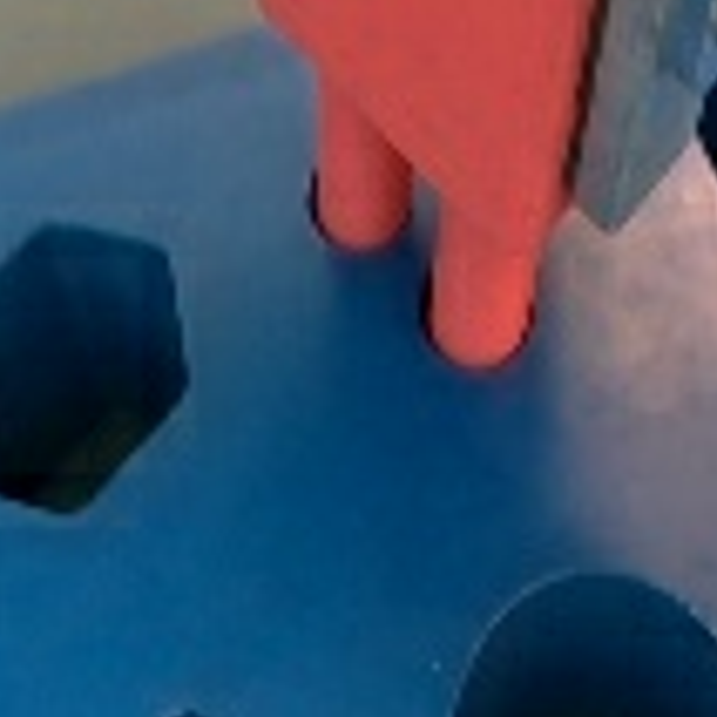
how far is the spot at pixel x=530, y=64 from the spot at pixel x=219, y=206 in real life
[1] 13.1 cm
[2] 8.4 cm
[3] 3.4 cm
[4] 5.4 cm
2
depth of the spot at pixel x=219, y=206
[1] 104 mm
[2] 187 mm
2
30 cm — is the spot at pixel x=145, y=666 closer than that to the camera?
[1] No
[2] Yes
2
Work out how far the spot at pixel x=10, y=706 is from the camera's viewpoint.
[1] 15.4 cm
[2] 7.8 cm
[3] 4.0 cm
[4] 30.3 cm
1
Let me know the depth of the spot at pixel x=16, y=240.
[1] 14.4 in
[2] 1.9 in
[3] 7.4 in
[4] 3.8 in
3
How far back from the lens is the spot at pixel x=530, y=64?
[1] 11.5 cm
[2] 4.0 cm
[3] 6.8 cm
1
